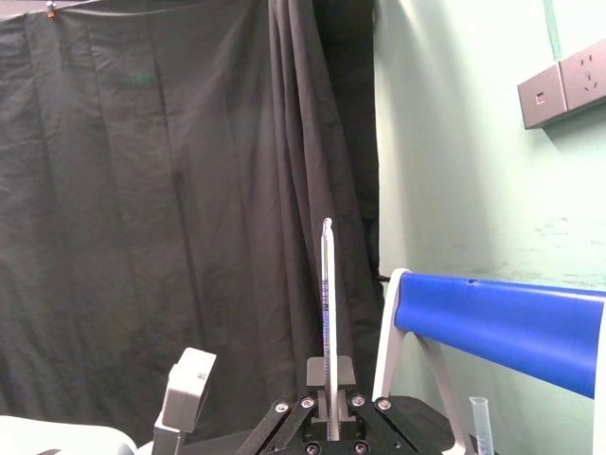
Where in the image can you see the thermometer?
[327, 303]

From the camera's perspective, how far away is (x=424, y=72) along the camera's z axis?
1020 mm

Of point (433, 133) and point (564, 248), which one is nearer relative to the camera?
point (564, 248)

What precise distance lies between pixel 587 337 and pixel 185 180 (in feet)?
3.587

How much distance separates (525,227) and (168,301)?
98.1 cm

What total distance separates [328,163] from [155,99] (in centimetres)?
63.6

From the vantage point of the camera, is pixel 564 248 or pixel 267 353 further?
pixel 267 353

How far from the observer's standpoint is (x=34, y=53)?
46.25 inches

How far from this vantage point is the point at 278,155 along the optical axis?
1.052 m

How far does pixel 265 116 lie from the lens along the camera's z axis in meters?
1.156

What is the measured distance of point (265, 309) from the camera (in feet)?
3.633

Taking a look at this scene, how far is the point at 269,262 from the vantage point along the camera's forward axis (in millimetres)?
1104

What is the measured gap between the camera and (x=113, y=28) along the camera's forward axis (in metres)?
1.164

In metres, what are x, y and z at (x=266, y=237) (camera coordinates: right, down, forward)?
(-0.119, 0.012, 1.113)

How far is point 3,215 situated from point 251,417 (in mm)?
993

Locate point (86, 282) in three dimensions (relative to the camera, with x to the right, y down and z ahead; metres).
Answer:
(-0.681, 0.153, 1.145)

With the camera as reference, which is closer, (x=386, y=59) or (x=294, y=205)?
(x=294, y=205)

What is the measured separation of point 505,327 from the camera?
0.313 metres
